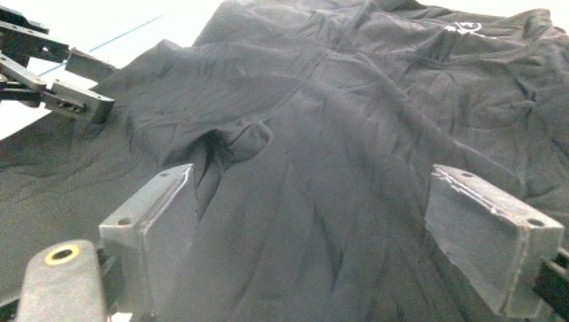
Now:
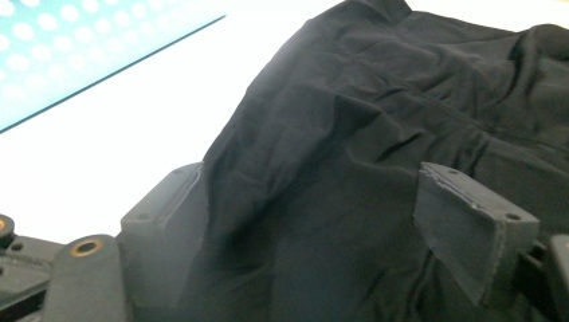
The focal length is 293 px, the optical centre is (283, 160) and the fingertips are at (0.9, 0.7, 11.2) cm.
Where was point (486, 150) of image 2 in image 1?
[326, 57]
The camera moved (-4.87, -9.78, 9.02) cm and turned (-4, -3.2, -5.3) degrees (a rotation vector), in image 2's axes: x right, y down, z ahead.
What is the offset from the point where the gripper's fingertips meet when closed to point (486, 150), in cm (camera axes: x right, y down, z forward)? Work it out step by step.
In image 1: (326, 57)
Lens distortion: small
Corrected for the turn = (326, 57) rotated by (4, 3.2, 5.3) degrees = (355, 38)
Disparity in x = 355 - 486 = -131 px
Pixels from centre = 355 - 283 = 72 px
Depth = (focal length · move right - pixels from centre · move ahead) / disparity = (293 · (-4.87) - 72 · 9.02) / (-131) = (-1426.91 - 649.44) / (-131) = -2076.35 / (-131) = 15.8 cm
Right of the camera = (x - centre x) · depth / focal length = (486 - 283) · 15.8 / 293 = 10.9 cm
Down from the camera = (y - centre y) · depth / focal length = (150 - 160) · 15.8 / 293 = -0.5 cm
From the fingertips = (right, down, depth) - fingertips = (10.9, -0.5, 15.8) - (0.9, 0.7, 11.2) = (10.0, -1.2, 4.6) cm
Between the fingers? no
